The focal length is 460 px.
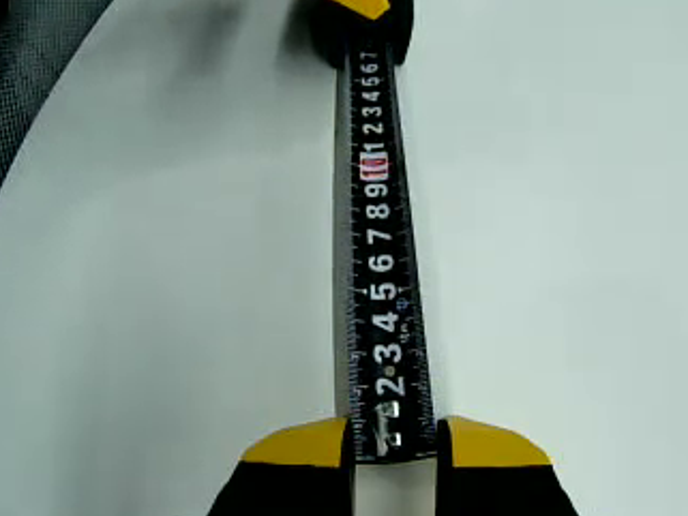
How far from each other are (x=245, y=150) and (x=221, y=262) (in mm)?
53

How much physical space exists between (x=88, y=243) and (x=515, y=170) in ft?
0.600

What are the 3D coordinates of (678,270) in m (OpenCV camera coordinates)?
(0.135, 0.010, 0.149)

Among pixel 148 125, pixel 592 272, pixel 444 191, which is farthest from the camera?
pixel 148 125

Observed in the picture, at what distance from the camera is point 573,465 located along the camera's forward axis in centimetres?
12.3

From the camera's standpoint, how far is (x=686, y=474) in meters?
0.113

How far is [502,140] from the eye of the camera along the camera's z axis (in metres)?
0.183

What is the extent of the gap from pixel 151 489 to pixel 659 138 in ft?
0.865

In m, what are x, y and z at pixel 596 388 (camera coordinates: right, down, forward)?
(0.084, 0.048, 0.133)

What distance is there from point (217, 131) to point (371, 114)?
0.241 feet

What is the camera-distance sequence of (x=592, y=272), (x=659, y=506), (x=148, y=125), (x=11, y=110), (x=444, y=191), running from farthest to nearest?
(x=11, y=110) > (x=148, y=125) > (x=444, y=191) > (x=592, y=272) > (x=659, y=506)

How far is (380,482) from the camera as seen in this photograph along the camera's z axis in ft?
0.417

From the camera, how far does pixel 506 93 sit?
197mm

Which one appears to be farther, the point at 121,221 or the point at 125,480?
the point at 121,221

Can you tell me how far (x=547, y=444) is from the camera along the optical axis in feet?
0.418

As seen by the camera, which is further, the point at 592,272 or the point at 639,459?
the point at 592,272

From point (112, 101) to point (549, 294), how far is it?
9.06 inches

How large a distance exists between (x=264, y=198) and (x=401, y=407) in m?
0.099

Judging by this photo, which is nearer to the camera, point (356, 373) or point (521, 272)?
point (356, 373)

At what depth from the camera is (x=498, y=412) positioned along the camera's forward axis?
0.134 m

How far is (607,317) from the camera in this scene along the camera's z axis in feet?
0.473

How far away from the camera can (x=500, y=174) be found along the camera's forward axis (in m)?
0.175

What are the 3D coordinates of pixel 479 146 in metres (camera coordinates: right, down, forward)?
(0.057, -0.047, 0.182)
